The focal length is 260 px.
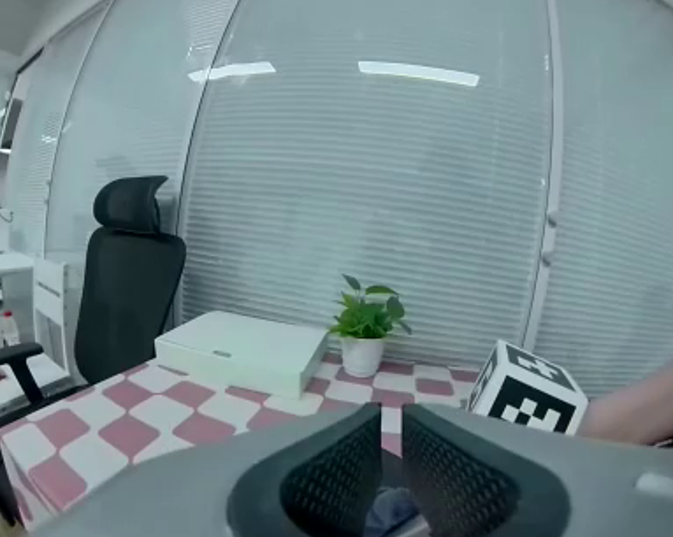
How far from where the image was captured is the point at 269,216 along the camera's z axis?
0.767 meters

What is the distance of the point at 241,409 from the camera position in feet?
1.364

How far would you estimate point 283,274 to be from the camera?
0.765 m

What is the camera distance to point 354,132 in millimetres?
691

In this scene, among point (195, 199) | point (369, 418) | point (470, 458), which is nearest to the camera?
point (470, 458)

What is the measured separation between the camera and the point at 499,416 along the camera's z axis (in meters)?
0.127

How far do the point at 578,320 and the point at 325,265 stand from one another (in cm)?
73.9

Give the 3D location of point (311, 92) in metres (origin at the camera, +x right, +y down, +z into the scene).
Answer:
(-0.090, -0.518, 0.716)

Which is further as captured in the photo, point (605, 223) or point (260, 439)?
point (605, 223)

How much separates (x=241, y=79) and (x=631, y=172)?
126.5cm

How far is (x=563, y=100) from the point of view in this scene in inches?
20.33

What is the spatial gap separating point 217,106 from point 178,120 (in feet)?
0.509

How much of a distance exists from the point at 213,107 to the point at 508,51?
0.942 m

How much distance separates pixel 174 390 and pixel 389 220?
1.985 feet

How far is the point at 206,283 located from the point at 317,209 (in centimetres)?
43.1

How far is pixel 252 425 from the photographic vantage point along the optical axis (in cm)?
37.8

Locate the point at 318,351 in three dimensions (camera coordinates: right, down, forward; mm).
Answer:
(-43, 185, 582)

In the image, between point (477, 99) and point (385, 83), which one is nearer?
point (477, 99)

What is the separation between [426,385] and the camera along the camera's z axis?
53.3 centimetres

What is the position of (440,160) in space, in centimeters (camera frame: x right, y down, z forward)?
(26.4, -29.1, 63.6)

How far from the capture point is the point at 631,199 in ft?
1.556

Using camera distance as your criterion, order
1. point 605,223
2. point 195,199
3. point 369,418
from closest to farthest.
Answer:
point 369,418, point 605,223, point 195,199
